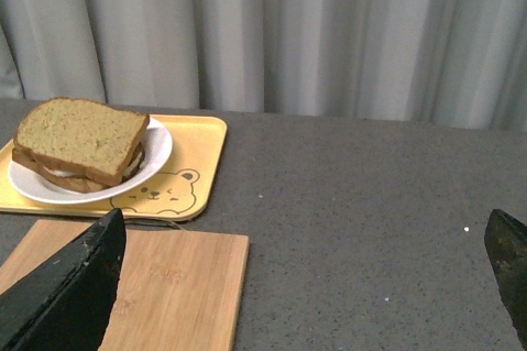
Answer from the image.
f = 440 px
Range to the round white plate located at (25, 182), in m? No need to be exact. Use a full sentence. Relative to the camera, the round white plate located at (25, 182) sits at a depth of 0.52 m.
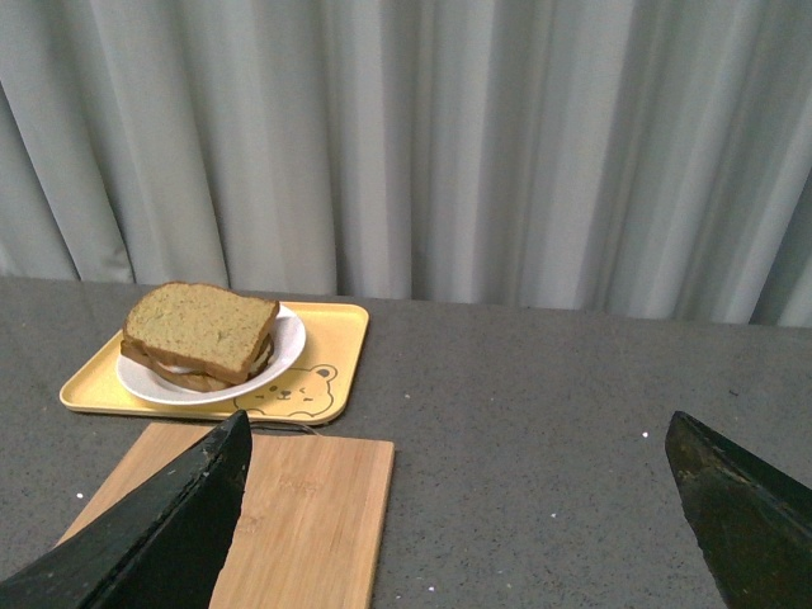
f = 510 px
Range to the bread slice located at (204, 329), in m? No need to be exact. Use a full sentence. Relative to the camera, the bread slice located at (204, 329) sits at a depth of 0.52 m.
